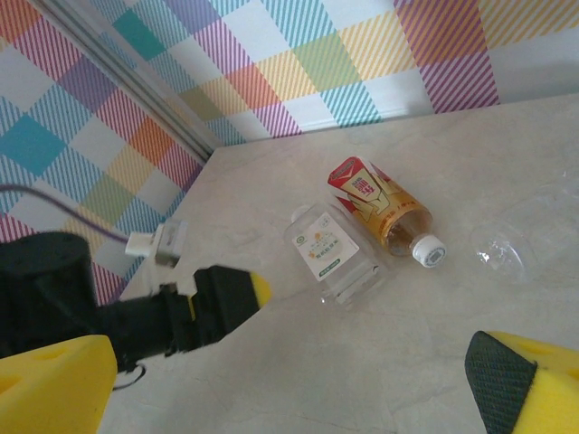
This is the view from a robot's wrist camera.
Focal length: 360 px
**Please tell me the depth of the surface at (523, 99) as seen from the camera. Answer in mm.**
460 mm, roughly.

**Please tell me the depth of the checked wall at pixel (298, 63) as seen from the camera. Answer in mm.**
574 mm, roughly.

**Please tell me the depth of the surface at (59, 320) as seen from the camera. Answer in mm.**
252 mm, roughly.

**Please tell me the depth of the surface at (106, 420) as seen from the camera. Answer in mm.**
545 mm, roughly.

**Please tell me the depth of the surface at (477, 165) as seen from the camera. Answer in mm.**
433 mm, roughly.

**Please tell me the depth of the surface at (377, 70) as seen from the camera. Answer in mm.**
521 mm, roughly.

